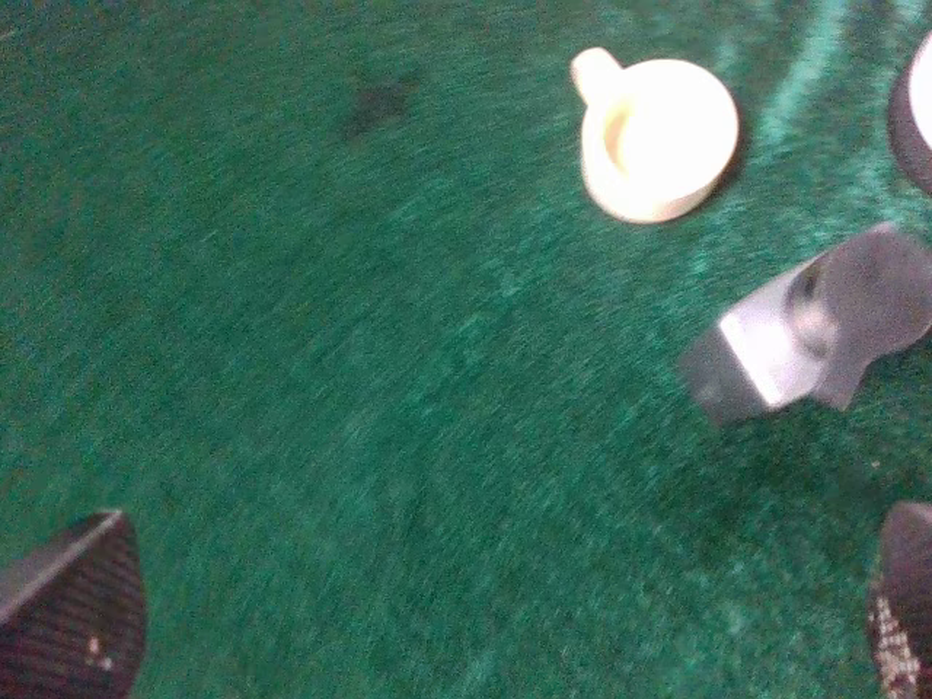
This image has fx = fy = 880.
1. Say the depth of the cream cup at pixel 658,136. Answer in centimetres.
37.6 centimetres
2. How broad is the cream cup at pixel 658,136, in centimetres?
6.3 centimetres
